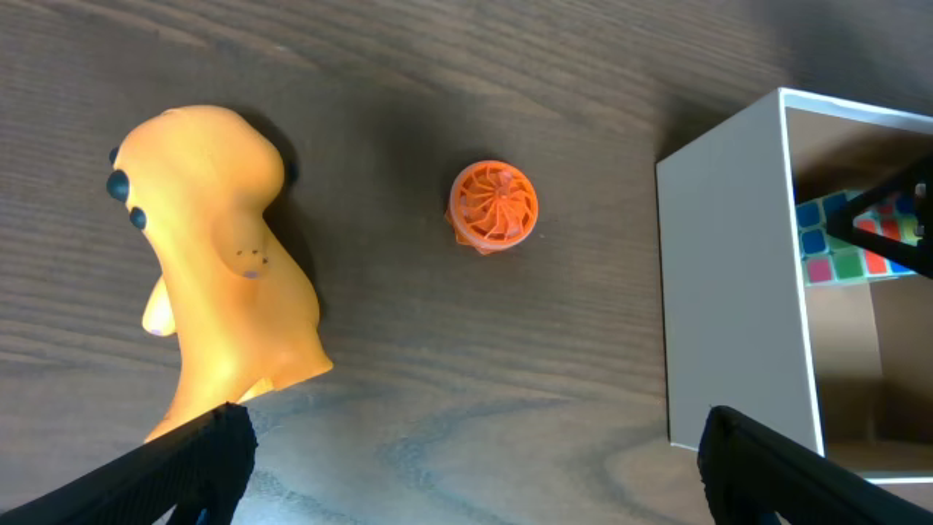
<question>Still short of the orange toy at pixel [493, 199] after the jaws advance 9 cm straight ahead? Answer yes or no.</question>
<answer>Yes.</answer>
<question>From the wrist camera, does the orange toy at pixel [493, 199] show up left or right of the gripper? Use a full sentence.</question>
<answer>To line up with the orange toy at pixel [493, 199], the gripper must shift right.</answer>
